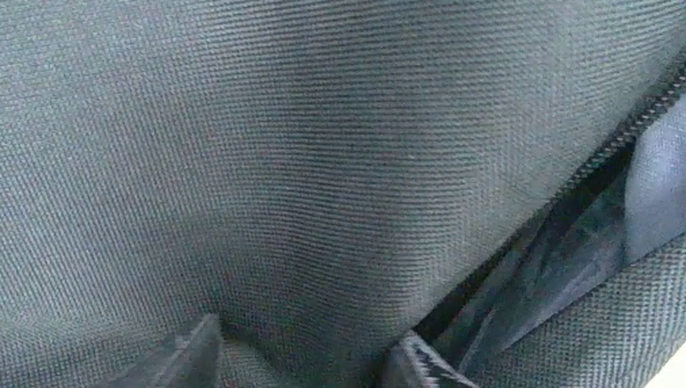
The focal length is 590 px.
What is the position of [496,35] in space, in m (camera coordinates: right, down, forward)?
(0.030, -0.030, 0.116)

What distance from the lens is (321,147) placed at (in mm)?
132

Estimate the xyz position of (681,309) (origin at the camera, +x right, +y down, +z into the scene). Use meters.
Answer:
(0.075, 0.026, 0.129)

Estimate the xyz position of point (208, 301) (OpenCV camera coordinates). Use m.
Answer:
(-0.035, 0.028, 0.148)

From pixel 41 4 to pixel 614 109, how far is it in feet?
0.409

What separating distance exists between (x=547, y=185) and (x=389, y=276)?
0.142ft

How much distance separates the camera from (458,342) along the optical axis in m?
0.161

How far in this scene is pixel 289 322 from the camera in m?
0.148

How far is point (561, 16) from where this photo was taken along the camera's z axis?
116mm

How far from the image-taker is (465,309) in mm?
160

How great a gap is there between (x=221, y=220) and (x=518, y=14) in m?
0.079

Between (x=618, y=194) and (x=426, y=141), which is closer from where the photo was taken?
(x=426, y=141)

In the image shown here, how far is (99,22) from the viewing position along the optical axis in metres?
0.123

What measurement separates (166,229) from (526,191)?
8.5 cm

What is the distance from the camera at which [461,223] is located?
5.17 inches

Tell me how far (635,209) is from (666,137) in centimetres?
1.9

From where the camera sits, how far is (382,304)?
0.136 meters

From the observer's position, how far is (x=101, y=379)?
14.6 cm

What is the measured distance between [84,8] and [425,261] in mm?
90
